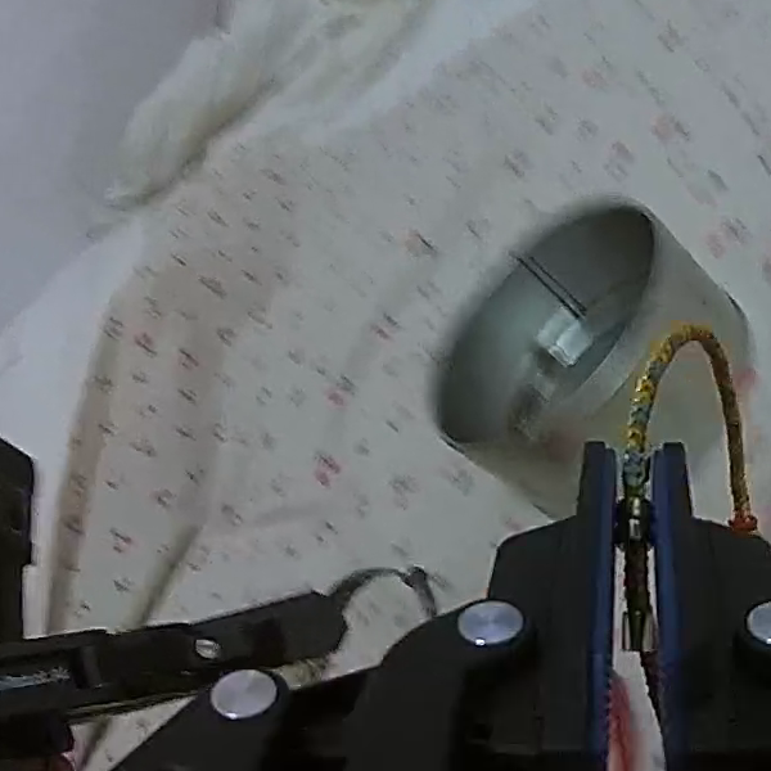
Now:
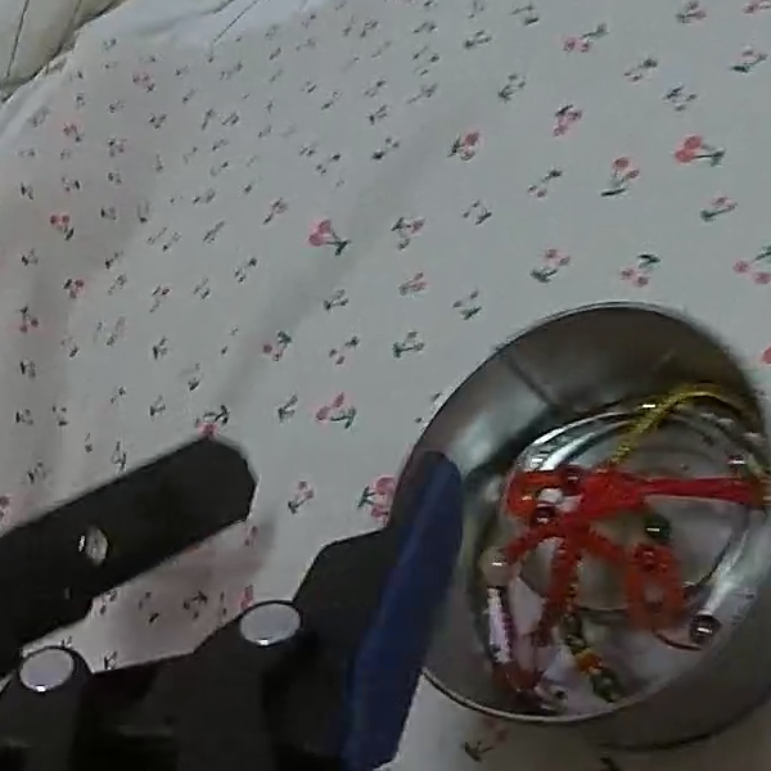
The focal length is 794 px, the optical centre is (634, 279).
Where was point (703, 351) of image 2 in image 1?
[634, 228]
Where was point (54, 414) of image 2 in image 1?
[211, 430]
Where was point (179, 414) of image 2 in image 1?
[313, 398]
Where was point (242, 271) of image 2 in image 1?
[359, 288]
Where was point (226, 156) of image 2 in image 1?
[345, 216]
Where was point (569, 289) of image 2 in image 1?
hidden
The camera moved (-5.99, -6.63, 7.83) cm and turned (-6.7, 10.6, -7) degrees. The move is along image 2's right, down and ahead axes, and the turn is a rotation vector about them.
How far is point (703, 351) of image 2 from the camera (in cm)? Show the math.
Same point in image 1: (634, 228)
Lens distortion: small
Corrected for the turn = (634, 228) rotated by (6.7, -10.6, 7) degrees = (497, 123)
Disparity in y = 123 - 351 = -228 px
Pixels from centre = 123 - 279 = -156 px
Depth = (focal length * move down - pixels from centre * move ahead) / disparity = (794 * (-6.63) - (-156) * 7.83) / (-228) = (-5264.22 - (-1221.48)) / (-228) = -4042.74 / (-228) = 17.7 cm
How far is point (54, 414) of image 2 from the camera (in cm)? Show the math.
Same point in image 1: (211, 430)
Lens distortion: too large to triangulate
Depth ~ 36.0 cm
